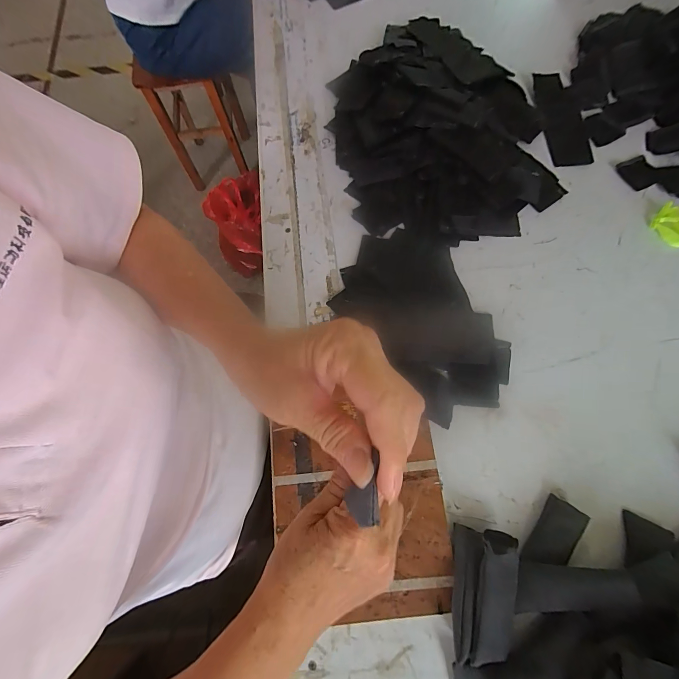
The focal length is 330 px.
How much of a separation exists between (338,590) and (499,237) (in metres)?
0.440

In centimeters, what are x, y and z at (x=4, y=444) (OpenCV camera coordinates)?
(-15.0, 4.7, 14.6)

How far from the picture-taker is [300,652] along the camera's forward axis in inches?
7.61

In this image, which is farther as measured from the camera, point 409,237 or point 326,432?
point 409,237

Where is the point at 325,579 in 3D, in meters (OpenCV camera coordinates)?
(-0.008, 0.139, 0.189)

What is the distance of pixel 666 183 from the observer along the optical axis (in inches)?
18.35

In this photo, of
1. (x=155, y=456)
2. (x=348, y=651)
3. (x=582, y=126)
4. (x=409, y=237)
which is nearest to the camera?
(x=155, y=456)

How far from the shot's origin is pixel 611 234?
1.460 ft

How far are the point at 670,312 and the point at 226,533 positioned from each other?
0.594m

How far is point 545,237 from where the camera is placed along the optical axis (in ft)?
1.462

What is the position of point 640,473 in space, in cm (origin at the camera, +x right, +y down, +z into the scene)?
(32.9, 14.6, 35.6)

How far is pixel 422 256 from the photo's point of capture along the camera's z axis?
1.420ft

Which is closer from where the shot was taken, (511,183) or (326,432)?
(326,432)

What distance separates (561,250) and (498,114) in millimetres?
226

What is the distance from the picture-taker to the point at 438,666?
31.5 cm

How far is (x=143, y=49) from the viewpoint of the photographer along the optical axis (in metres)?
0.898

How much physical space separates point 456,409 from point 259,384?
11.10 inches

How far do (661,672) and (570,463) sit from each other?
0.165 meters

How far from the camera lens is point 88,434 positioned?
177mm

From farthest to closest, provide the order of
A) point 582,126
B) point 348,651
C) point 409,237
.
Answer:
point 582,126 > point 409,237 > point 348,651

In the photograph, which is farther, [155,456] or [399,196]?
[399,196]

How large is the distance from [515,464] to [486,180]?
0.367 meters

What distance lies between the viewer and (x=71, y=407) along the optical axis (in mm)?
171
